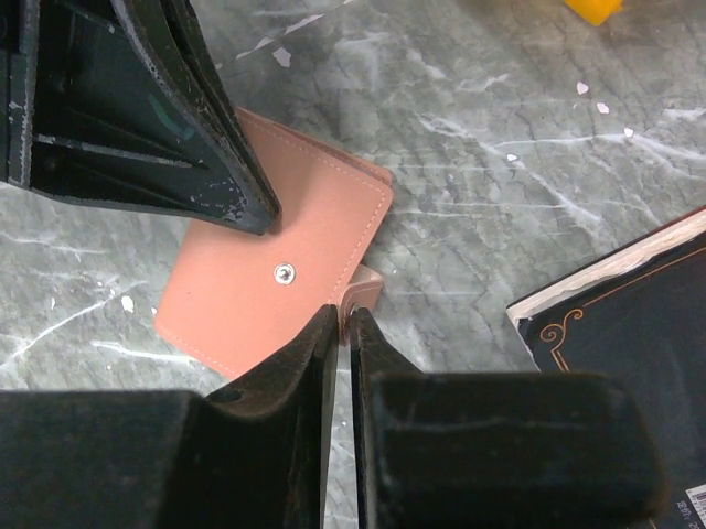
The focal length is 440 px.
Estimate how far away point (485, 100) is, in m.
0.172
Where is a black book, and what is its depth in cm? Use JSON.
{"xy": [623, 319], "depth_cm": 15.5}
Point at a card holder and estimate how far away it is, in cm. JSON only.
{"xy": [241, 294], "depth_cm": 18.4}
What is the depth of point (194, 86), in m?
0.128
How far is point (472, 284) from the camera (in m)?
0.182
